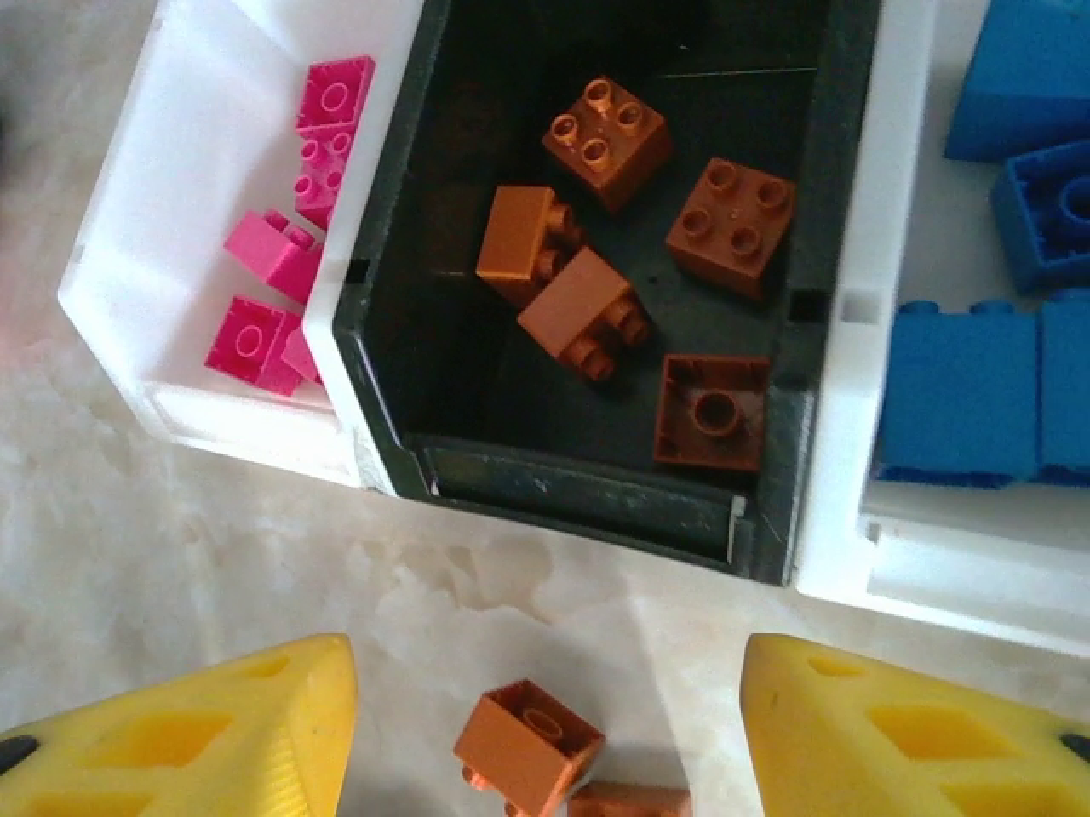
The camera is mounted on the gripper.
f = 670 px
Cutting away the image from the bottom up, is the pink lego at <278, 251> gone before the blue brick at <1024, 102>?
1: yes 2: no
1: yes
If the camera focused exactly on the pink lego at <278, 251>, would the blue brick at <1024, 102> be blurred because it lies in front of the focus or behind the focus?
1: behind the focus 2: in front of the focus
2: in front of the focus
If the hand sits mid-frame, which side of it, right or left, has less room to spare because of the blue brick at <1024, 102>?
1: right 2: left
1: right
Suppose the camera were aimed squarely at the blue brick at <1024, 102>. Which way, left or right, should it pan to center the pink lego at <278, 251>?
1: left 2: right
1: left
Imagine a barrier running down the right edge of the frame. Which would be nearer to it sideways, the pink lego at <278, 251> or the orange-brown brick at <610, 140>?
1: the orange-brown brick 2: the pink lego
1: the orange-brown brick
